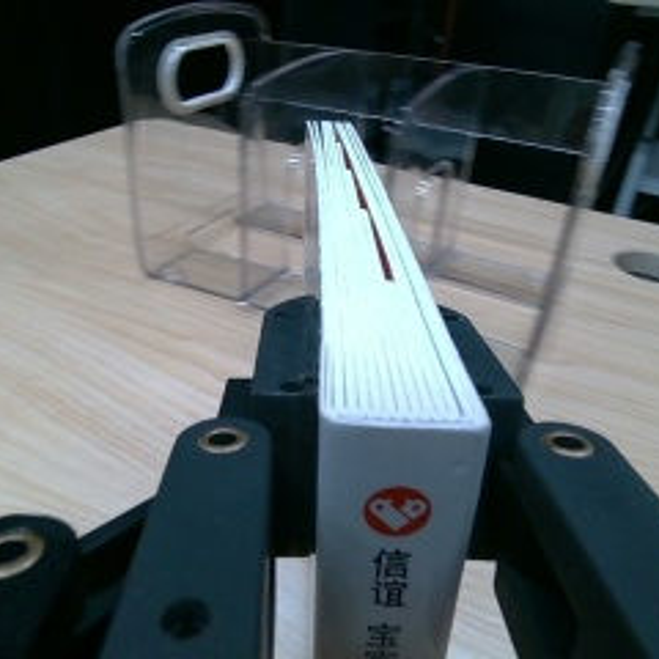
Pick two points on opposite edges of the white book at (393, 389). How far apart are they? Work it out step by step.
Actual size: about 1.9 cm
Edges: (321, 390), (474, 388)
Apparent size = sqrt((474 - 321)^2 + (390 - 388)^2) = 153 px
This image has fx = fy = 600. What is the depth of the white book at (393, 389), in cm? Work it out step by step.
Distance from the camera = focal length * actual size / apparent size = 600 * 1.9 / 153 = 7.5 cm
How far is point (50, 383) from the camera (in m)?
0.293
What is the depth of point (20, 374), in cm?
29.7
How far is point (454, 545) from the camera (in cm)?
7.2
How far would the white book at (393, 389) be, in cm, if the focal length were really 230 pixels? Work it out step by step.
Distance from the camera = focal length * actual size / apparent size = 230 * 1.9 / 153 = 2.9 cm
